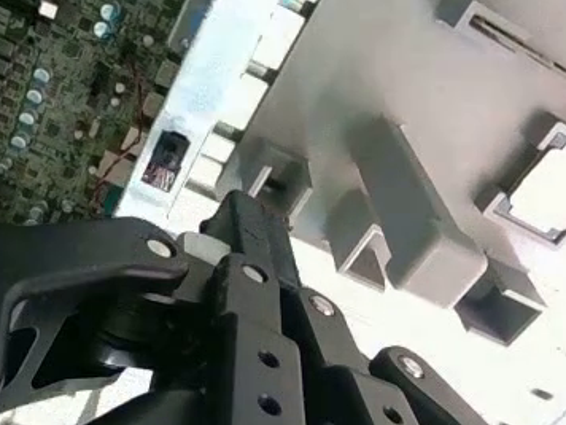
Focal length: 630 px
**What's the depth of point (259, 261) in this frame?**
It's 0.130m away.

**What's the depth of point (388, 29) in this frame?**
It's 0.346m away.

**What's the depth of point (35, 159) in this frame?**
It's 0.350m away.

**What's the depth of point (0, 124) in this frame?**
It's 0.338m away.

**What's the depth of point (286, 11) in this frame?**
It's 0.342m away.

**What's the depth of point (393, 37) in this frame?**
It's 0.348m away.

